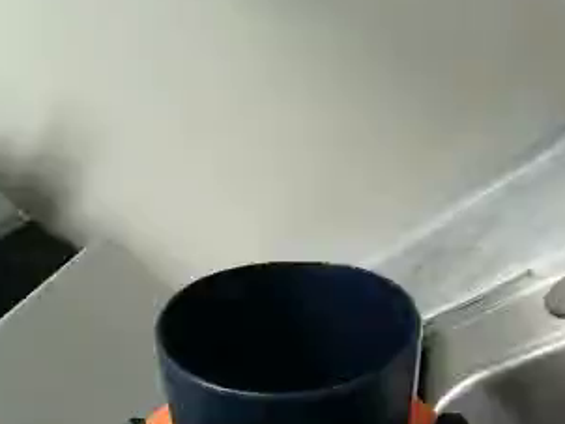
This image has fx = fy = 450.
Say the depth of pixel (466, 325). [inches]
Close to 17.4 inches.
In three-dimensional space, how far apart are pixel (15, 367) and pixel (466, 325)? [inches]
That's roughly 17.0 inches.
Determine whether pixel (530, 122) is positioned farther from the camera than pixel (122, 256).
no
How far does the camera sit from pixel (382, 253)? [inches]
Roughly 20.0 inches from the viewpoint.
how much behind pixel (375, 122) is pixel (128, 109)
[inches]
Pixel (128, 109) is farther by 3.1 inches.
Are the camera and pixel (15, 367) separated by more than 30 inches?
no
